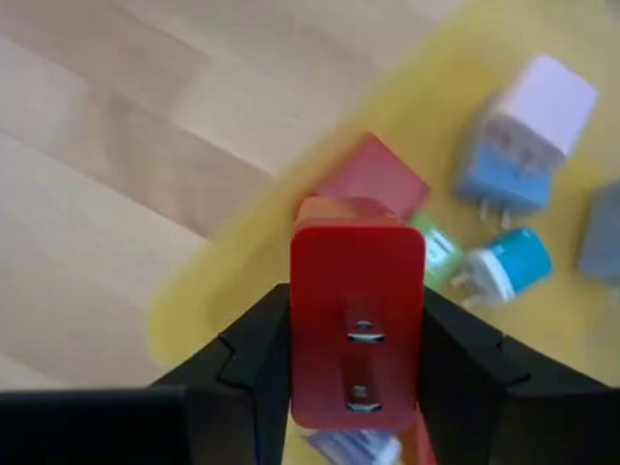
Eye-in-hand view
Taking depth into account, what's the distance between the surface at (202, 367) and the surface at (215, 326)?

approximately 0.15 meters

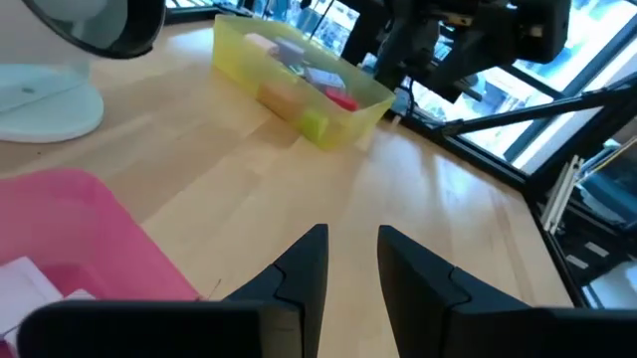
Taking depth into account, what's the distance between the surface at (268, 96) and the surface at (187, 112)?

approximately 0.12 meters

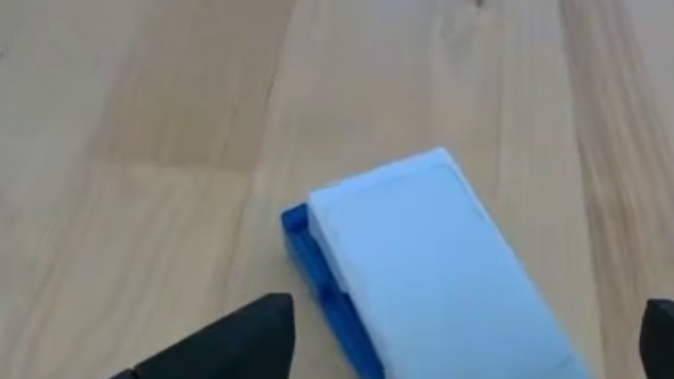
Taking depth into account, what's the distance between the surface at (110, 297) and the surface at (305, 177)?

approximately 0.06 meters

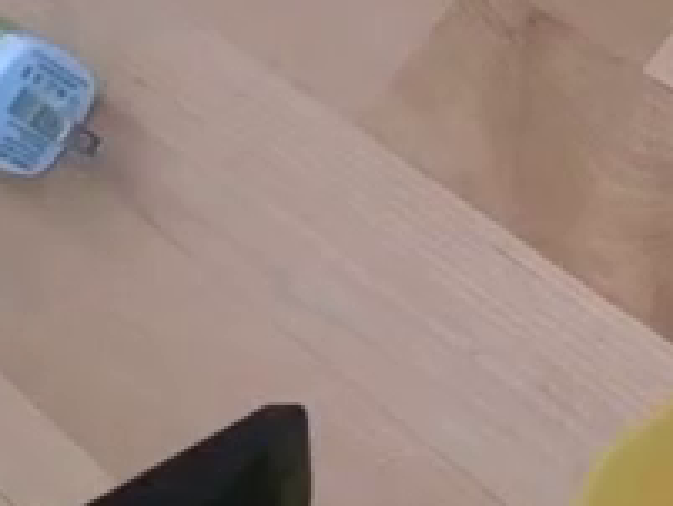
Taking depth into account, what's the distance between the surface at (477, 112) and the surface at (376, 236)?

approximately 0.04 meters

